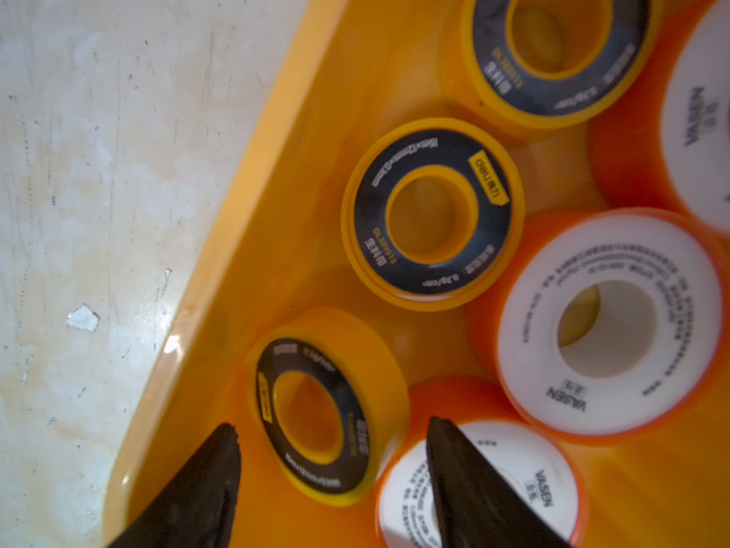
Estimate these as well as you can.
Question: Where along the depth axis is the point at column 118, row 495, counting from the camera? Report lengths in inches. Reply in plain English.
Answer: The point at column 118, row 495 sits about 2.6 in away.

Question: Where along the depth axis is the point at column 144, row 516, counting from the camera? Report lengths in inches. Reply in plain English.
Answer: The point at column 144, row 516 sits about 2.3 in away.

Question: Where along the depth axis is the point at column 58, row 29, counting from the camera? Report lengths in inches. Reply in plain English.
Answer: The point at column 58, row 29 sits about 3.9 in away.

Question: Where along the depth axis is the point at column 590, row 156, counting from the camera? Report lengths in inches. Reply in plain English.
Answer: The point at column 590, row 156 sits about 4.6 in away.

